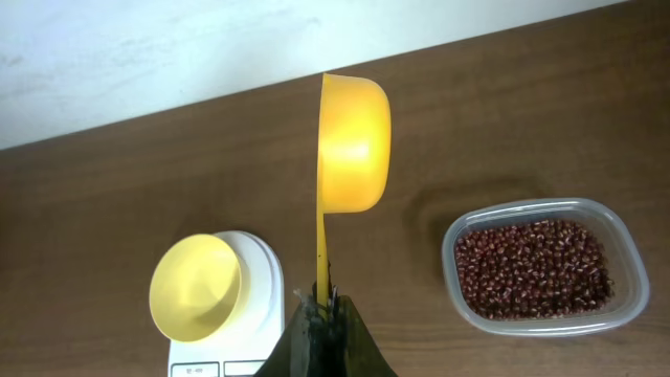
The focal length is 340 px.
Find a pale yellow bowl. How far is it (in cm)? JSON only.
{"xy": [196, 281], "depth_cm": 43.3}
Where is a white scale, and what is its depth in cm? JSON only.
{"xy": [231, 354], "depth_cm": 40.6}
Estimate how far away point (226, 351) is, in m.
0.409
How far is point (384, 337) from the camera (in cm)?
38.9
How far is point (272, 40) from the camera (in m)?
0.498
